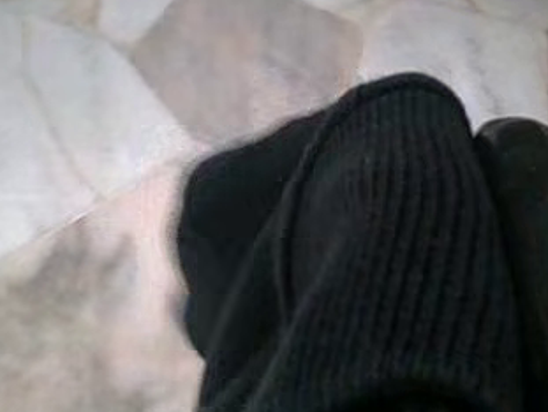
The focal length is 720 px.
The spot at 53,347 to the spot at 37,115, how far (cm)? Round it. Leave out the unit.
27
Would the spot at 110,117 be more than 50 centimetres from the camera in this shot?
Yep.
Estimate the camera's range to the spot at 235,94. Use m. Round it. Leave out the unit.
0.89
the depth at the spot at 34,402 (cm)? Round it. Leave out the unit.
71
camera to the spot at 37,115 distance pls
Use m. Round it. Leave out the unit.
0.85
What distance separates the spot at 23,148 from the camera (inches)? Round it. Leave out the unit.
33
